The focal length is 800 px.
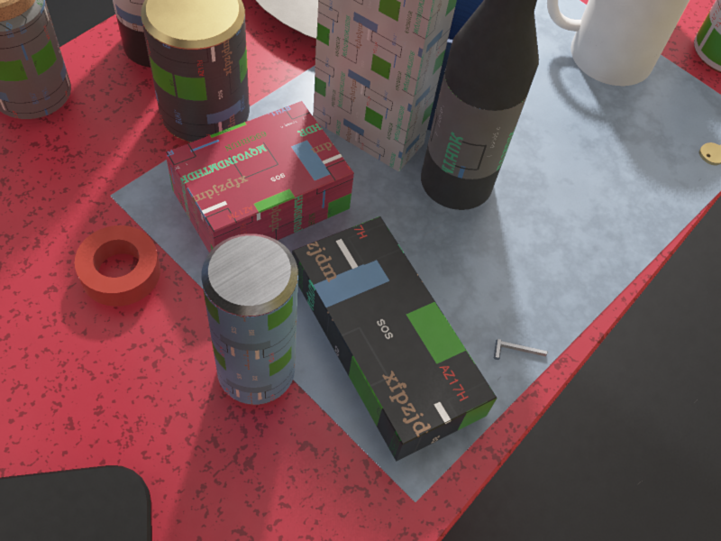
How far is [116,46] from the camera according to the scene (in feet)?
2.31

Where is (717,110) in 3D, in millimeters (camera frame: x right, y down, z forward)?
(322, -144, 722)

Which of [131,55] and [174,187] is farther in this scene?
[131,55]

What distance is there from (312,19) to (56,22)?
55.88 inches

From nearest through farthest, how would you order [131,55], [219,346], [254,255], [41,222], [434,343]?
1. [254,255]
2. [219,346]
3. [434,343]
4. [41,222]
5. [131,55]

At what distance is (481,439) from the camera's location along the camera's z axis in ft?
1.78

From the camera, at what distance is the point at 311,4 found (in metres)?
0.74

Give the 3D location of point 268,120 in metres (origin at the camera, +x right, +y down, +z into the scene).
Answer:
(-0.070, -0.114, 0.611)

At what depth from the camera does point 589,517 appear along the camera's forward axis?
4.585ft

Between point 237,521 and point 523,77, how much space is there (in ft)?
1.11

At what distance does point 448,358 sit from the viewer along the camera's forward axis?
20.98 inches

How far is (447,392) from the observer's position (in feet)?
1.71

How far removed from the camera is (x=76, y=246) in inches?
23.38

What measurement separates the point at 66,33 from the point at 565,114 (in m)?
1.54

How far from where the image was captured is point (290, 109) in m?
0.62

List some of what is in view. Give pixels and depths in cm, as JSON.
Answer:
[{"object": "hex key", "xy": [515, 347], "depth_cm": 57.5}, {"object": "can", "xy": [252, 316], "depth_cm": 42.9}]

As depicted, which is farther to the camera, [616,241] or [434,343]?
[616,241]

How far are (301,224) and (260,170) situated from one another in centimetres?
5.3
